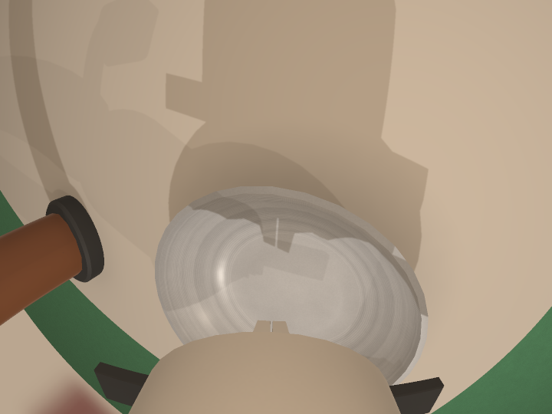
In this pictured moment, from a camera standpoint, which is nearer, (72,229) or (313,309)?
(313,309)

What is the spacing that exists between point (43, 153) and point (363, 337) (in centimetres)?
34.5

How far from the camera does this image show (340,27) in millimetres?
106

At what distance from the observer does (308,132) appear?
0.127m

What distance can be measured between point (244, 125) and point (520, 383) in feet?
5.236

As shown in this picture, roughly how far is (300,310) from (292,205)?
74mm

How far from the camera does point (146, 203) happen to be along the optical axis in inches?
7.06

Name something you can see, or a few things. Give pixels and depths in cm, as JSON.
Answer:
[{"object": "bowl", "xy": [290, 275], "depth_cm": 15.1}]

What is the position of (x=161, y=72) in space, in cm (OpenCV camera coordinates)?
(-7.0, -8.2, 14.4)

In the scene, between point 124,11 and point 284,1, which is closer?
point 284,1

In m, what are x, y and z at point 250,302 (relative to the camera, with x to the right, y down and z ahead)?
(-0.017, 0.061, 0.169)

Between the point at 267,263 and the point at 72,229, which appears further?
the point at 72,229

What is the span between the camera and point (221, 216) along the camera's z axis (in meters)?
0.136

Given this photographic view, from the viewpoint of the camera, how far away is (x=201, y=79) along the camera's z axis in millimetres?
137

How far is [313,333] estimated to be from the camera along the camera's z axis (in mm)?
160

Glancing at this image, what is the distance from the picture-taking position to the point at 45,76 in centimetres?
18.8

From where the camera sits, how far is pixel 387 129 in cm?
11.4

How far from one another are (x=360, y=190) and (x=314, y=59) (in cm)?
6.6
